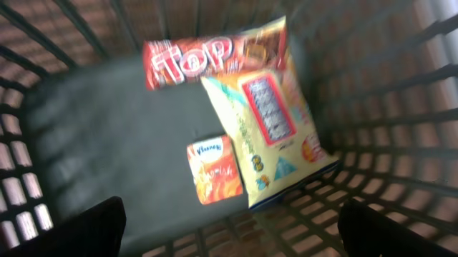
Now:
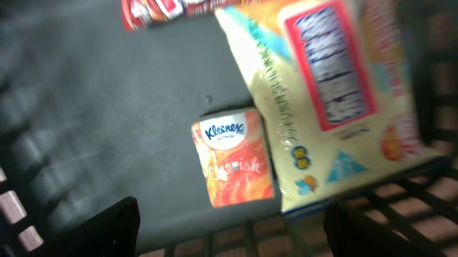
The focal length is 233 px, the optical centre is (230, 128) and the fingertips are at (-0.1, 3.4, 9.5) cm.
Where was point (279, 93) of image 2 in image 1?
[241, 124]
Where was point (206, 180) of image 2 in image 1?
[196, 185]
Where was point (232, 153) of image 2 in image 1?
[214, 164]
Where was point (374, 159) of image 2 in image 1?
[300, 161]
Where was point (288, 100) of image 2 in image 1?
[247, 127]
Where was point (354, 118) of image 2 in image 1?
[285, 136]
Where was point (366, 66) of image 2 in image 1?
[287, 107]
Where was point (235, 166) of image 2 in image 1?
[217, 172]
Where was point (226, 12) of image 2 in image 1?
[208, 80]
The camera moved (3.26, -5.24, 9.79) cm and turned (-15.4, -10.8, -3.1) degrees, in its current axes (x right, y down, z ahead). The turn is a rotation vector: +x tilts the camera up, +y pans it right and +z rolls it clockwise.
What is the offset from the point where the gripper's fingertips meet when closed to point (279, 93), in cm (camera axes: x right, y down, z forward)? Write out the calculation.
Same point in image 1: (241, 124)
Lens distortion: small
Corrected for the turn = (241, 124) rotated by (15.4, 10.8, 3.1) degrees = (290, 60)
Disparity in y = 60 - 93 = -33 px
Pixels from centre = 60 - 128 = -68 px
Depth = (focal length × move down - pixels from centre × move ahead) / disparity = (233 × (-5.24) - (-68) × 9.79) / (-33) = (-1220.92 - (-665.72)) / (-33) = -555.2 / (-33) = 16.8 cm
Right of the camera = (x - centre x) × depth / focal length = (279 - 230) × 16.8 / 233 = 3.5 cm
Down from the camera = (y - centre y) × depth / focal length = (93 - 128) × 16.8 / 233 = -2.5 cm
Offset = (right, down, depth) - fingertips = (3.5, -2.5, 16.8) - (-0.1, 3.4, 9.5) = (3.6, -5.9, 7.3) cm
If I closed now, would that point be between the fingertips? no
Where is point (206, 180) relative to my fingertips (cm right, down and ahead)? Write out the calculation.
Same point in image 1: (196, 185)
Lens distortion: small
Corrected for the turn = (196, 185) rotated by (15.4, 10.8, 3.1) degrees = (239, 120)
Disparity in y = 120 - 180 = -60 px
Pixels from centre = 120 - 128 = -8 px
Depth = (focal length × move down - pixels from centre × move ahead) / disparity = (233 × (-5.24) - (-8) × 9.79) / (-60) = (-1220.92 - (-78.32)) / (-60) = -1142.6 / (-60) = 19.0 cm
Right of the camera = (x - centre x) × depth / focal length = (206 - 230) × 19.0 / 233 = -2.0 cm
Down from the camera = (y - centre y) × depth / focal length = (180 - 128) × 19.0 / 233 = 4.2 cm
Offset = (right, down, depth) - fingertips = (-2.0, 4.2, 19.0) - (-0.1, 3.4, 9.5) = (-1.9, 0.8, 9.5) cm
If I closed now, would that point be between the fingertips? no
